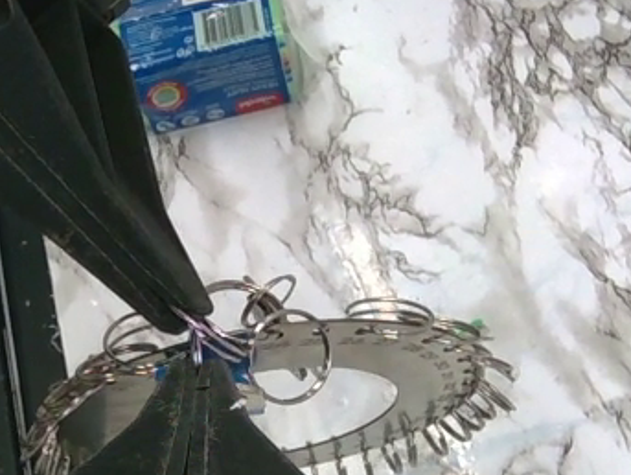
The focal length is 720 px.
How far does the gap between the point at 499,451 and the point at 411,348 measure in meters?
0.18

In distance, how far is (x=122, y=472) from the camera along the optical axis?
85mm

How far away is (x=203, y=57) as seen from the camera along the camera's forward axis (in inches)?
16.30

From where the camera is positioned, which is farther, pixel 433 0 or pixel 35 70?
pixel 433 0

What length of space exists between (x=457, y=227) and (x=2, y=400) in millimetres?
280

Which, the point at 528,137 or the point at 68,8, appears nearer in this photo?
the point at 68,8

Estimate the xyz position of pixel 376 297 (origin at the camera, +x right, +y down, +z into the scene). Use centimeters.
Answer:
(3.3, 3.3, 40.5)

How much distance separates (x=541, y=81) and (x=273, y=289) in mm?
204

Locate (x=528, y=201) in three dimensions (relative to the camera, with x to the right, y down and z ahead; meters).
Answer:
(0.118, -0.019, 0.421)

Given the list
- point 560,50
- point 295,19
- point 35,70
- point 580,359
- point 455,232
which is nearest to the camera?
point 35,70

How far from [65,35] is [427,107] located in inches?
12.68

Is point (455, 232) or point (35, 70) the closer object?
point (35, 70)

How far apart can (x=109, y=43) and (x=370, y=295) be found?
0.828 ft

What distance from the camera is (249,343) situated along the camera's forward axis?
6.58 inches

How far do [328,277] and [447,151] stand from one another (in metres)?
0.10

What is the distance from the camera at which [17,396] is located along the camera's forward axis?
0.40m

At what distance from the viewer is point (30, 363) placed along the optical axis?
1.344ft

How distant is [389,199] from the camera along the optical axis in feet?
1.41

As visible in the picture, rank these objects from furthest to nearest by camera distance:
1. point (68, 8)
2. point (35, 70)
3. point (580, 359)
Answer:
point (580, 359), point (68, 8), point (35, 70)

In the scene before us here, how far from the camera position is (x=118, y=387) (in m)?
0.18

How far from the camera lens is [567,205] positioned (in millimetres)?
418

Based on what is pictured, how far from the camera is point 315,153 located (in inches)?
17.69

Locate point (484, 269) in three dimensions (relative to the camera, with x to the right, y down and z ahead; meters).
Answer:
(0.091, 0.018, 0.406)
